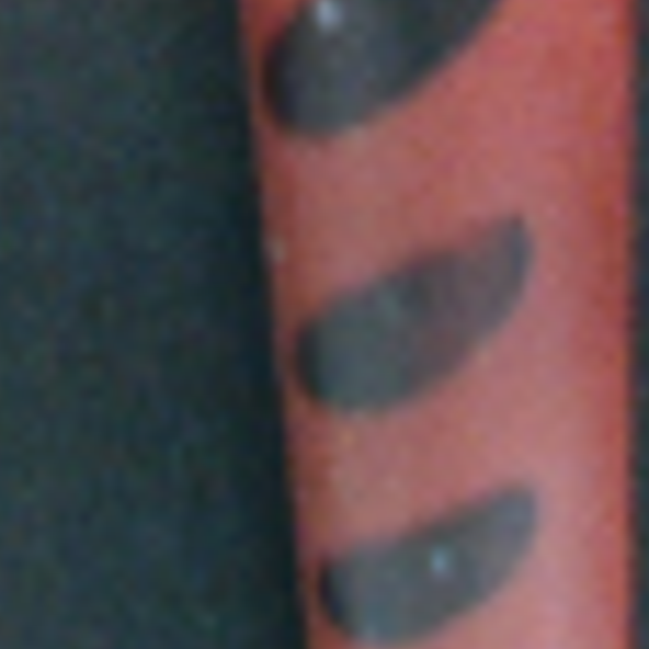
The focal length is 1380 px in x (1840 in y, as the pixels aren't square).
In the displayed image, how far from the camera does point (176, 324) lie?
9.0cm

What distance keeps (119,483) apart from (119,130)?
0.019 meters

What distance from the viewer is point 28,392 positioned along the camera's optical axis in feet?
0.300

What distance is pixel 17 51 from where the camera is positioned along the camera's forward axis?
0.084 metres

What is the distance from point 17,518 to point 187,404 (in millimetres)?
14

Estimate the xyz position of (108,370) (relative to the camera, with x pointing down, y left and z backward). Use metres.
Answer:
(0.002, 0.014, -0.091)

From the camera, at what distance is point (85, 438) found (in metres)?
0.093

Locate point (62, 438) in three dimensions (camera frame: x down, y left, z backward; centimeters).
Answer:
(0.6, 1.8, -9.3)

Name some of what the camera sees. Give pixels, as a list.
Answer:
- sausage (426, 426)

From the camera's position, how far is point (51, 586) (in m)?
0.097

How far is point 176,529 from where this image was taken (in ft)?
0.313

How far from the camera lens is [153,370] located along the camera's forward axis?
0.091 meters

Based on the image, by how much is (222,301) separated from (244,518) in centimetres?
1.3

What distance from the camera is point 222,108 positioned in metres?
0.085
